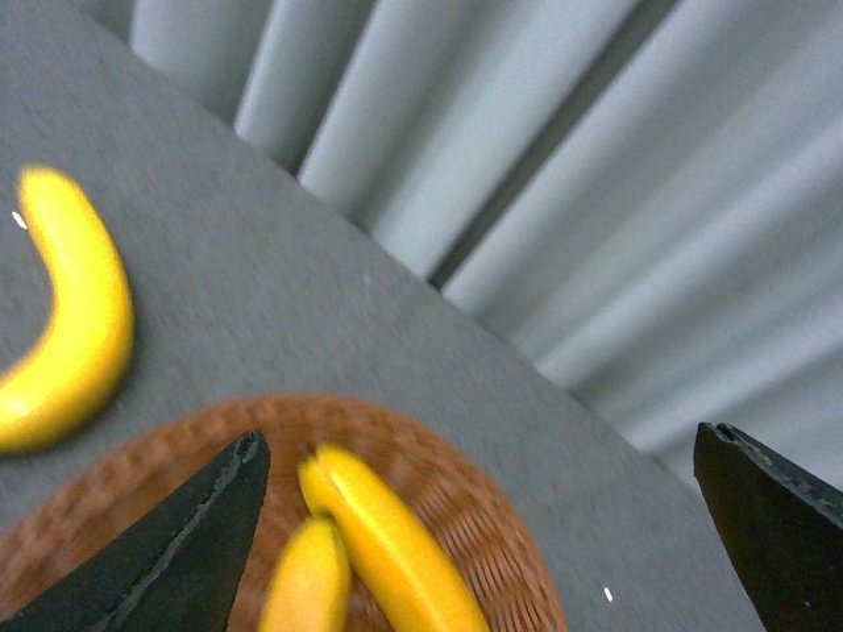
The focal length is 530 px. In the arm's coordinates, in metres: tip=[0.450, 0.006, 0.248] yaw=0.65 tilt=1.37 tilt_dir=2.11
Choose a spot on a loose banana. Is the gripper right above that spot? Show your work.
Loose banana: pixel (73, 323)
Going straight down, the gripper lands: below the image
Gap right in the image ≈ -0.117 m
Gap up in the image ≈ 0.133 m
Image right, in the arm's axes = (cos(yaw), sin(yaw)) = (cos(0.65), sin(0.65)) = (0.796, 0.605)
Image up, in the arm's axes = (-sin(yaw), cos(yaw)) = (-0.605, 0.796)
Move = gap right × image right + gap up × image up = -0.117 × (0.796, 0.605) + 0.133 × (-0.605, 0.796) = (-0.174, 0.035) m
Target = tip + move = (0.450, 0.006) + (-0.174, 0.035) = (0.276, 0.041) m
Length of the move = √((-0.174)² + 0.035²) = 0.177 m
Lined up (within 0.02 m)? 0.177 ≥ 0.02, so no
